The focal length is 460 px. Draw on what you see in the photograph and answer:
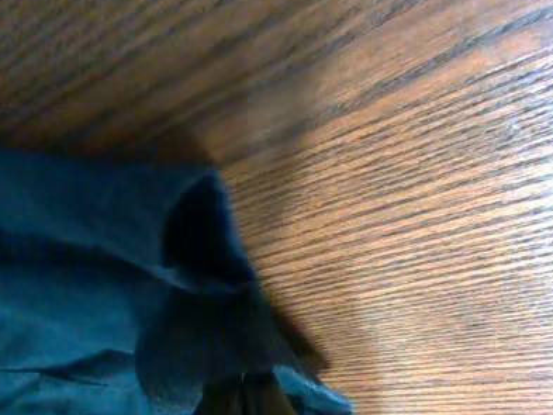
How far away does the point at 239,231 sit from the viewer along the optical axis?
102 mm

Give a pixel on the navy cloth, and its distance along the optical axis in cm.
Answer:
(9, 305), 13.0 cm

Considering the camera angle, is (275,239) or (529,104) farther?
(275,239)

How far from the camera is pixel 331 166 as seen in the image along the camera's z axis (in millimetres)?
87

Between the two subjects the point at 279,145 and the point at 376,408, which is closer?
the point at 279,145

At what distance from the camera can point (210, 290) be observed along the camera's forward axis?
0.372 feet

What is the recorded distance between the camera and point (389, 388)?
4.73 inches

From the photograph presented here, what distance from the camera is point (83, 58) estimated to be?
87mm

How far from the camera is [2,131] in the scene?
4.06 inches

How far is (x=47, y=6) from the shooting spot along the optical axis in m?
0.083

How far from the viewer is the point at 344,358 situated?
0.118m

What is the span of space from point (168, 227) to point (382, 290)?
50mm

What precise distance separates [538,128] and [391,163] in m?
0.023

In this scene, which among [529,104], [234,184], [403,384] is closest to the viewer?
[529,104]

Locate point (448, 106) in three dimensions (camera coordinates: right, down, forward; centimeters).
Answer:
(2.7, -1.6, 7.5)

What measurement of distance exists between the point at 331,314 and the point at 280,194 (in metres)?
0.035

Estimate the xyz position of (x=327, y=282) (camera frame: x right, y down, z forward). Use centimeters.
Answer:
(1.1, 1.7, 10.4)
